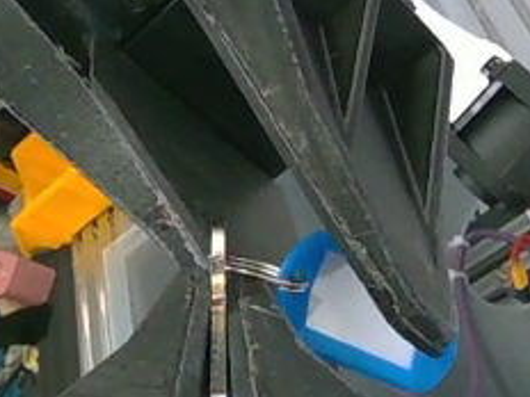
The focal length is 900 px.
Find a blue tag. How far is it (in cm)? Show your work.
Location: (334, 313)
Edges: (283, 261), (432, 388)
Size in pixels = √((432 - 283)² + (388 - 261)²) = 196 px
Real size ≈ 3.7 cm
Depth = focal length · real size / size in pixels = 900 · 3.7 / 196 = 17.0 cm
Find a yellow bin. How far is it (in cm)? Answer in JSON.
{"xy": [65, 201], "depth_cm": 102.6}
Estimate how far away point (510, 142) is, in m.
0.514
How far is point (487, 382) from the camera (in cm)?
61.7
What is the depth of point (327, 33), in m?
0.185
